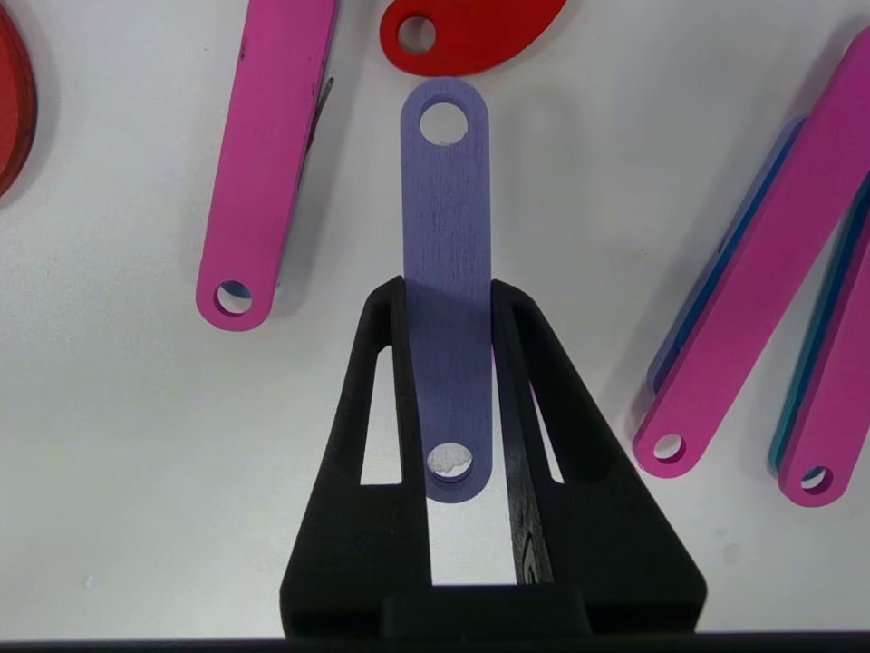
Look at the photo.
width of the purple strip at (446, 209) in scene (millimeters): 18
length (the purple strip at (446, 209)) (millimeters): 90
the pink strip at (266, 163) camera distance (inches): 5.7
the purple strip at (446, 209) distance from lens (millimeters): 120
